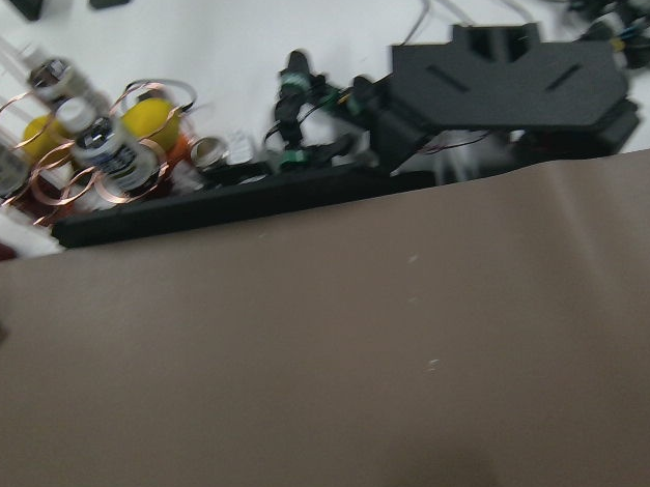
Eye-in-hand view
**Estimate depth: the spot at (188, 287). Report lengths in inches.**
20.1in.

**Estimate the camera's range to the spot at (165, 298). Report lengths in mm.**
510mm.

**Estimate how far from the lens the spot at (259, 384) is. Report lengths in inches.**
18.2in.

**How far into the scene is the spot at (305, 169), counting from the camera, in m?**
0.548m.

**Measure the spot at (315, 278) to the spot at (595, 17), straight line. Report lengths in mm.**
511mm.

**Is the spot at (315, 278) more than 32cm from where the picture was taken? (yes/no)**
Yes.

